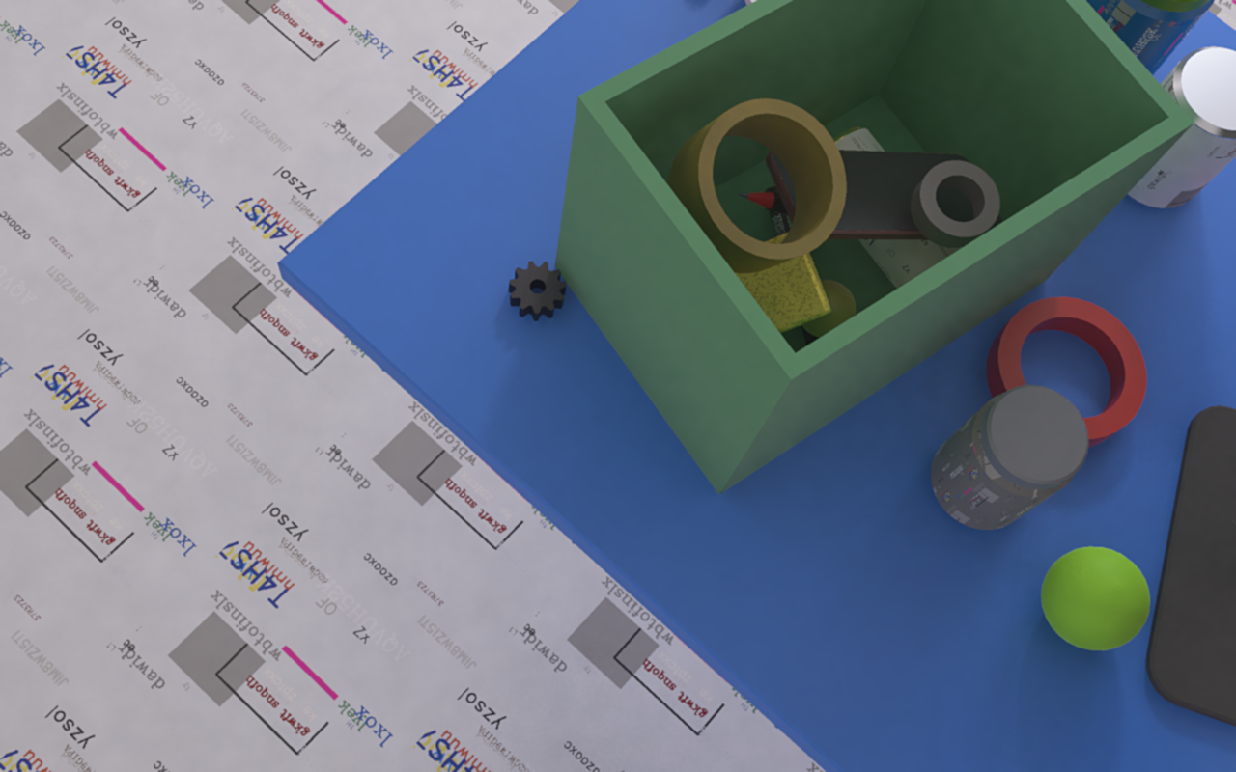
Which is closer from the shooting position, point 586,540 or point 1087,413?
point 586,540

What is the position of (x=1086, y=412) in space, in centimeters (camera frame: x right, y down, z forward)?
(33.3, 1.9, 96.2)

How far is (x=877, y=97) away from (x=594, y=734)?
0.772 meters

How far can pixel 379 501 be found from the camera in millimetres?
1533

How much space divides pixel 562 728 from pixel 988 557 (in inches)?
26.80

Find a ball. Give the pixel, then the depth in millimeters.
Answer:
(1095, 598), 848 millimeters

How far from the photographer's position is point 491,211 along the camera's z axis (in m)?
0.969

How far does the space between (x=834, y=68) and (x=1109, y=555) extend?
371 mm

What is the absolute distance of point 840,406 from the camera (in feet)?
2.970

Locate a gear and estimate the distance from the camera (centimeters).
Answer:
(539, 281), 94.1 centimeters

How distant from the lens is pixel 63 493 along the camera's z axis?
1.500m

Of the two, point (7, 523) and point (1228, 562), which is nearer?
point (1228, 562)

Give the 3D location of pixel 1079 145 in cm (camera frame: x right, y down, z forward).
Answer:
(29.6, -15.5, 87.0)

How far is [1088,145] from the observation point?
86.2cm

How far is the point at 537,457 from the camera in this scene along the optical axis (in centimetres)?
90.9

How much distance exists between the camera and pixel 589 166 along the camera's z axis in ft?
2.613

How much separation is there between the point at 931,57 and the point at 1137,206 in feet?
0.689

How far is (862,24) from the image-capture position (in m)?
0.892
